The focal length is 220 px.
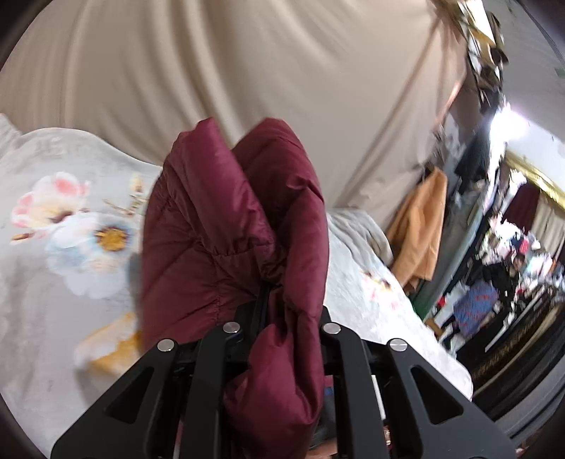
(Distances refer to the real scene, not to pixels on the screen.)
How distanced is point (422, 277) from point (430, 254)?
0.366 ft

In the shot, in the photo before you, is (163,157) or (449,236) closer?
(163,157)

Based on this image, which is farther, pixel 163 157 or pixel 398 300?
pixel 398 300

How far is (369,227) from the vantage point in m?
0.789

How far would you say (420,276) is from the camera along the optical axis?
81.3cm

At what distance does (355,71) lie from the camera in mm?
468

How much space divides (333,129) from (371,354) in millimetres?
648

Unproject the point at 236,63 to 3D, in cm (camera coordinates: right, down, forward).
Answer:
(-10.0, -37.4, 37.5)

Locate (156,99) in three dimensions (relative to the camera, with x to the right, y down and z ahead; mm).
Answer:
(-291, -305, 379)

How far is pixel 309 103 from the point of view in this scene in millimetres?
507

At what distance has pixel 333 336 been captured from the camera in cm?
7.0

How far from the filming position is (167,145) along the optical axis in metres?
0.479

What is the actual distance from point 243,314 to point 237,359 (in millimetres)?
24

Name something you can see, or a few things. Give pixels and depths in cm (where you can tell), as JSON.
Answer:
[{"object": "floral bedspread", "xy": [71, 247]}, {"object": "orange garment", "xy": [420, 226], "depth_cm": 77.7}, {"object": "maroon puffer jacket", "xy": [240, 226], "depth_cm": 10.2}, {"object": "beige curtain", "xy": [247, 71], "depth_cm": 39.6}]

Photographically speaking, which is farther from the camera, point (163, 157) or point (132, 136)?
point (163, 157)

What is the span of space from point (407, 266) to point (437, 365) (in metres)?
0.460

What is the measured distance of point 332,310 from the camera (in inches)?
18.15

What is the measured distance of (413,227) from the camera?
77.5 cm
